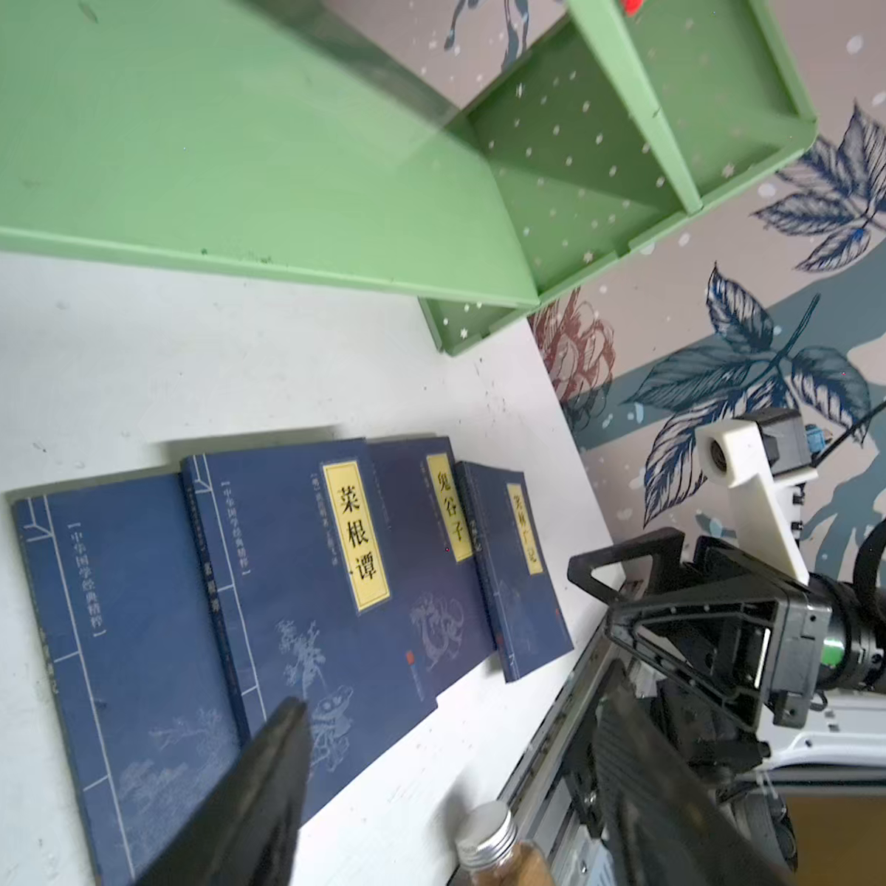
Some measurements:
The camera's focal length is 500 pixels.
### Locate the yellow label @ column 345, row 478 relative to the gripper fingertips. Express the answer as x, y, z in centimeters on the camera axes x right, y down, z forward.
-7.5, -2.1, 25.3

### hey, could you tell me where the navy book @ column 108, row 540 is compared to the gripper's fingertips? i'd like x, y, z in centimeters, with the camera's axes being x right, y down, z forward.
-16.2, -0.3, 14.0

